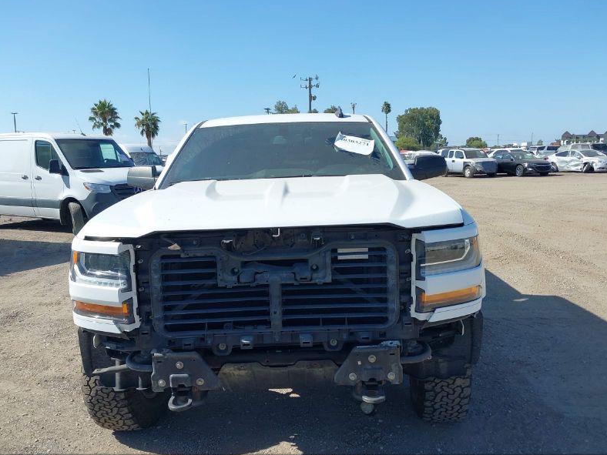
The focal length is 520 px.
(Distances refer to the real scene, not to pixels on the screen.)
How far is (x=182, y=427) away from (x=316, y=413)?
33.8 inches

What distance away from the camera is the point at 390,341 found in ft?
8.42

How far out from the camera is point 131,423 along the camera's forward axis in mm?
3192

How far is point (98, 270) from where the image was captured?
2646 mm

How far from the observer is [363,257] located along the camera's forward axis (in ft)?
8.61

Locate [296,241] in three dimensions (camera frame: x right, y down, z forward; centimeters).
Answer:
(-3, 7, 261)

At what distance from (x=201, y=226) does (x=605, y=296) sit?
17.1 feet

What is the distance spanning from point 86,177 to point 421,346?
928 centimetres

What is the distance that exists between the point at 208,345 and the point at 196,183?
4.79ft

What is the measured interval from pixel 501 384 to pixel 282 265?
217cm

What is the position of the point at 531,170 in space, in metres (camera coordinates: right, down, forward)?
(11.18, -2.80, 25.84)

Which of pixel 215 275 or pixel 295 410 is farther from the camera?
pixel 295 410

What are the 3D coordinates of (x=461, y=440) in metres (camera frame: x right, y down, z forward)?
(0.93, 1.26, 3.11)

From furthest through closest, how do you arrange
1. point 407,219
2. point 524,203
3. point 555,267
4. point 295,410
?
point 524,203 > point 555,267 > point 295,410 > point 407,219

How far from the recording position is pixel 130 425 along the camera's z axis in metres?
3.20

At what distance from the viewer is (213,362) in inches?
104

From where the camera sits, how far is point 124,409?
3.11m

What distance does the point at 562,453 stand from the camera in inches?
117

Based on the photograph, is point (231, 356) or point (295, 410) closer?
point (231, 356)

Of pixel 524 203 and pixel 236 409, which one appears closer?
pixel 236 409

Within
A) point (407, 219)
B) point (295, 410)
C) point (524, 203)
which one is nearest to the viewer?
point (407, 219)

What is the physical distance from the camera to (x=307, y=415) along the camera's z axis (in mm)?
3433

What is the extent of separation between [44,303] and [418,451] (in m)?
4.85
